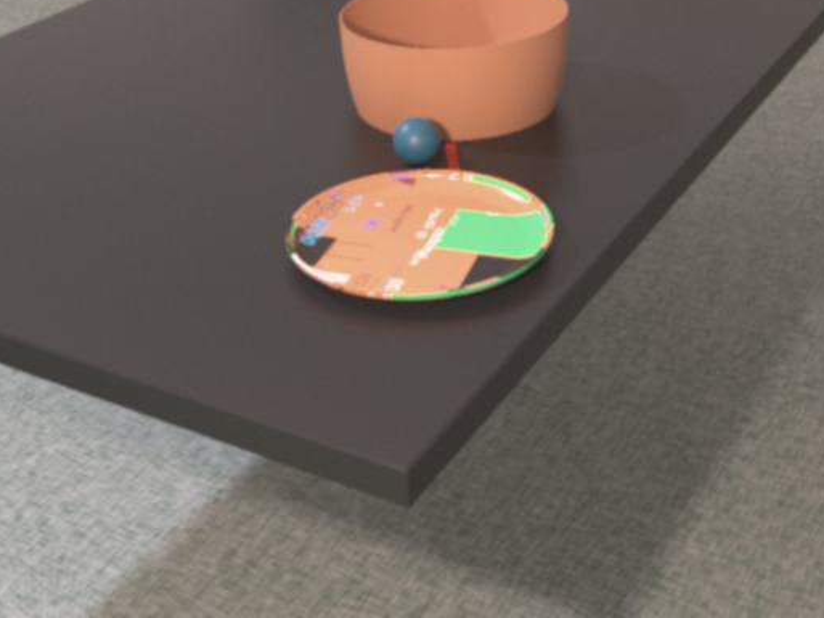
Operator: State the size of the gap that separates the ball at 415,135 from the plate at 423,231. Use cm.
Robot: 3.1
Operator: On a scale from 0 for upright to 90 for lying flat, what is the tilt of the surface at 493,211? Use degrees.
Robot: 88
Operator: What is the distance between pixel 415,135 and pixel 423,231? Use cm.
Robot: 12.4
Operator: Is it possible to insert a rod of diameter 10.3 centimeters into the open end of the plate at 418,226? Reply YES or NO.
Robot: YES
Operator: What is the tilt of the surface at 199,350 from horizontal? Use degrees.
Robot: 0
